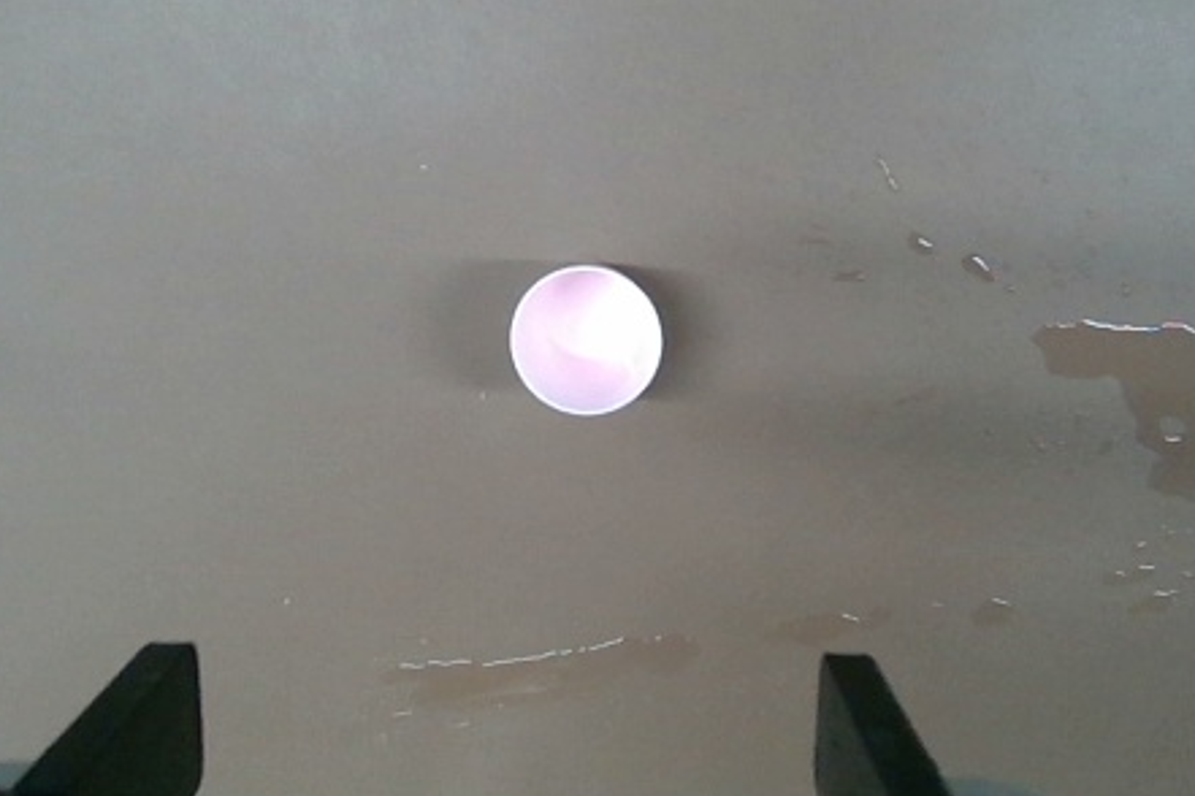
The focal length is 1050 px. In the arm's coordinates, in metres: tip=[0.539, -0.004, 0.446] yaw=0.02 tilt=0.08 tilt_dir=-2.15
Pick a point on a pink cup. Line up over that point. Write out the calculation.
Pink cup: at (583, 331)
Spot straight below the gripper: (594, 307)
Gap right in the image ≈ -0.006 m
Gap up in the image ≈ -0.013 m
Image right, in the arm's axes = (cos(yaw), sin(yaw)) = (cos(0.02), sin(0.02)) = (1.000, 0.020)
Image up, in the arm's axes = (-sin(yaw), cos(yaw)) = (-0.020, 1.000)
Move = gap right × image right + gap up × image up = -0.006 × (1.000, 0.020) + (-0.013) × (-0.020, 1.000) = (-0.006, -0.013) m
New position = tip + move = (0.539, -0.004) + (-0.006, -0.013) = (0.533, -0.017) m
Length of the move = √((-0.006)² + (-0.013)²) = 0.014 m
Lined up before the move (within 0.02 m)? 0.014 < 0.02, so yes
